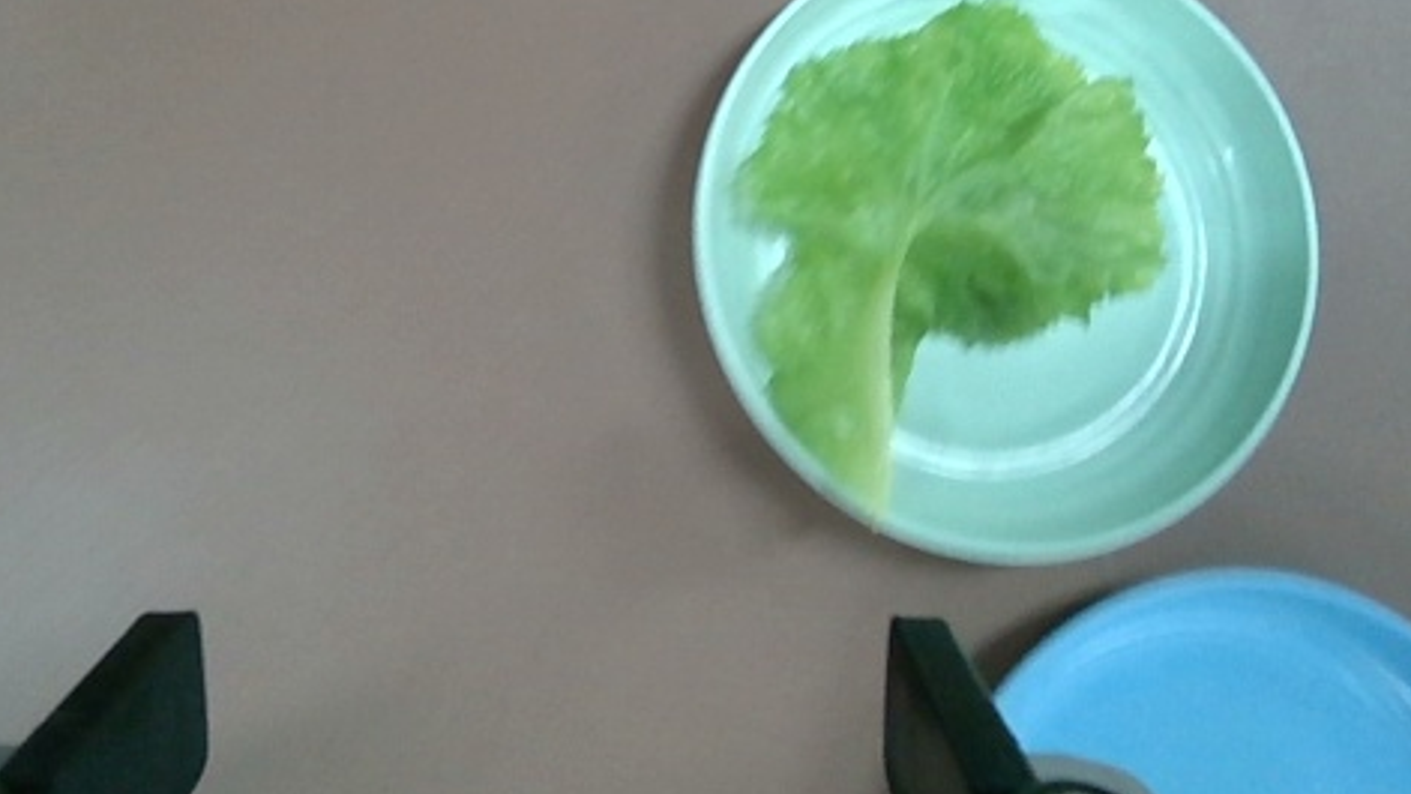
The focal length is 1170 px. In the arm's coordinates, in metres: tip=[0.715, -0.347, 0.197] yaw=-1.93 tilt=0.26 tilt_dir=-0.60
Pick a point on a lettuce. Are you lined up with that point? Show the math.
Lettuce: at (957, 184)
Spot straight below the gripper: (546, 551)
Offset right in the image ≈ 0.128 m
Offset up in the image ≈ 0.110 m
Image right, in the arm's axes = (cos(yaw), sin(yaw)) = (cos(-1.93), sin(-1.93)) = (-0.352, -0.936)
Image up, in the arm's axes = (-sin(yaw), cos(yaw)) = (0.936, -0.352)
Move = offset right * image right + offset up * image up = 0.128 * (-0.352, -0.936) + 0.110 * (0.936, -0.352) = (0.058, -0.159) m
Goal = tip + move = (0.715, -0.347) + (0.058, -0.159) = (0.773, -0.506) m
Distance to move = sqrt(0.058^2 + (-0.159)^2) = 0.169 m
Lined up (within 0.02 m)? 0.169 >= 0.02, so no
